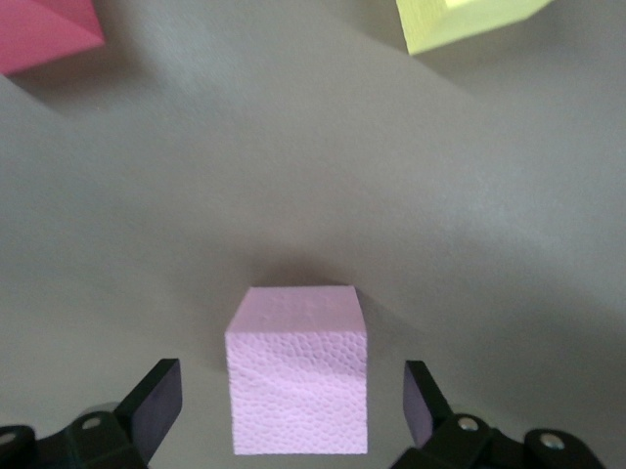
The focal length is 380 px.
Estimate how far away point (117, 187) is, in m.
0.209
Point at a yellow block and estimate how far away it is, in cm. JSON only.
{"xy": [433, 23], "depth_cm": 15.5}
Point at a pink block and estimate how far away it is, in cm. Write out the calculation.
Location: (296, 339)
Endpoints: (229, 371), (366, 369)
Size in pixels = √((366 − 229)² + (371 − 369)²) = 137 px
True size ≈ 5.7 cm
Depth = focal length × true size ÷ size in pixels = 380 × 5.7 ÷ 137 = 15.8 cm
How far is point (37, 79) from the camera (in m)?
0.199
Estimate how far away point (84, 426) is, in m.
0.103
